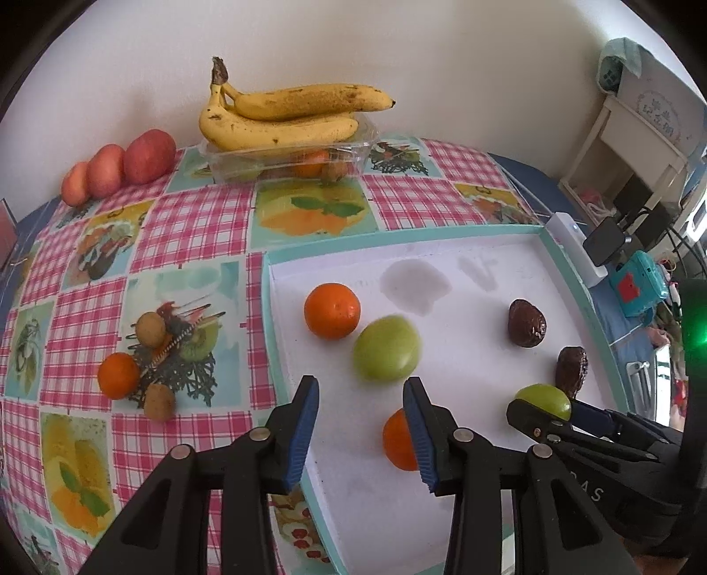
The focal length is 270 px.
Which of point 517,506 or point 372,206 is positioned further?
point 372,206

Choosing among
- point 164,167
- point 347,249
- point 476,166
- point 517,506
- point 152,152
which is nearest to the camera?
point 517,506

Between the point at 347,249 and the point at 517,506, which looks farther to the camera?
the point at 347,249

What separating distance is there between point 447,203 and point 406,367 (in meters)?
0.22

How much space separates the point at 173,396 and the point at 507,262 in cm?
31.0

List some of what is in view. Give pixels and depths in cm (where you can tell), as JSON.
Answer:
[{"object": "clear plastic box", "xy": [287, 159]}, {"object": "green fruit", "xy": [544, 398], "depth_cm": 14.7}]

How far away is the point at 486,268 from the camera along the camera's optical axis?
0.765ft

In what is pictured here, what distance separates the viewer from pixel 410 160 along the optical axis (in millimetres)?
329

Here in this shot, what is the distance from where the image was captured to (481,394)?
17.7cm

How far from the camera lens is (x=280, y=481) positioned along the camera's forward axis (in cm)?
6.1

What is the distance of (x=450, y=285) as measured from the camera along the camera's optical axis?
21.7cm

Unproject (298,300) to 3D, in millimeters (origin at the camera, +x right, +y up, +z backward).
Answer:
(-42, 8, -191)

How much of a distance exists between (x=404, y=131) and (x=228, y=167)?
0.959 ft

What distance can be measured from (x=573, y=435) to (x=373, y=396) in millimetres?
123

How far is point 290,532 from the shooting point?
12.1 cm

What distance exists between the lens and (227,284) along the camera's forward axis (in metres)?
0.19

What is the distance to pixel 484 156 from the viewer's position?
376 mm

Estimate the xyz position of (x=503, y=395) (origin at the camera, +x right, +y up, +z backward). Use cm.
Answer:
(11.1, -6.4, -17.8)
